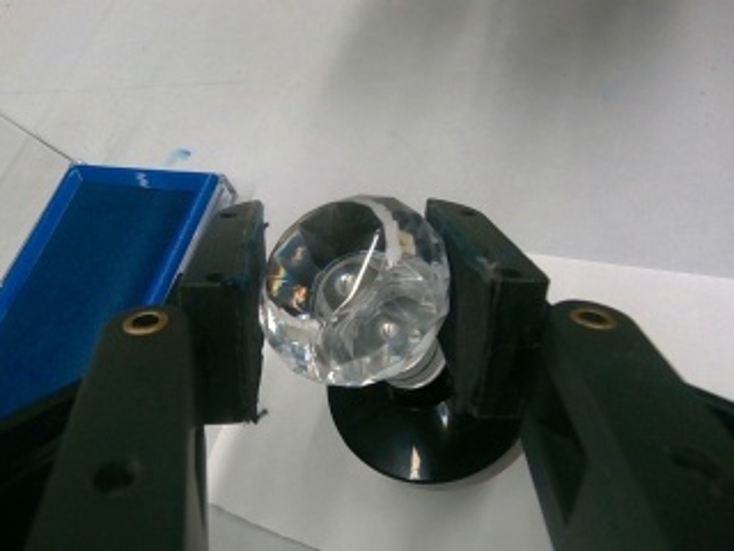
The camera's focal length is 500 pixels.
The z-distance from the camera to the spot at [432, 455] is 0.10m.
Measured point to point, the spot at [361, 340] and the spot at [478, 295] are 0.02m apart.
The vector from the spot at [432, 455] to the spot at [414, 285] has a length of 0.04m.
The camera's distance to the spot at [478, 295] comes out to 0.07m.
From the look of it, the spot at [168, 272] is 0.18m from the camera.
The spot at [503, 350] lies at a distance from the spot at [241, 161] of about 0.17m.
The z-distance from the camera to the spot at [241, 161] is 0.22m.
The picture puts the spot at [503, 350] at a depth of 0.07m.
